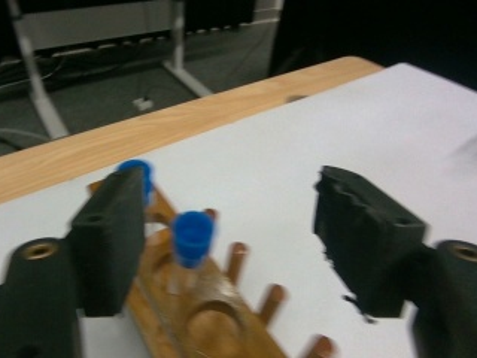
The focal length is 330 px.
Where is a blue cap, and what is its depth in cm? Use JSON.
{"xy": [193, 225], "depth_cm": 12.3}
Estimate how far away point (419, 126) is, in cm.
42.5
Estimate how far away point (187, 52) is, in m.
2.12
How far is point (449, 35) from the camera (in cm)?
92.0
